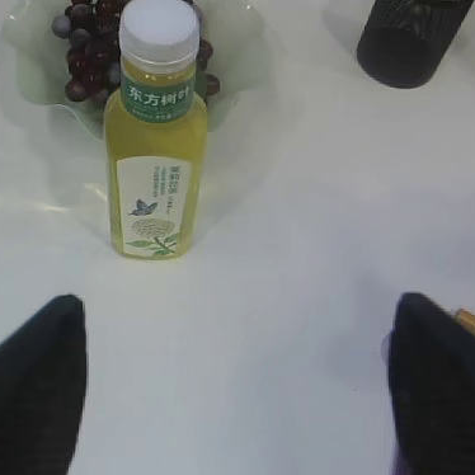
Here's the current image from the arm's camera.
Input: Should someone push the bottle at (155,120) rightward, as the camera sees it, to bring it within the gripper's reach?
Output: yes
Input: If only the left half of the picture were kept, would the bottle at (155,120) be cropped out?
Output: no
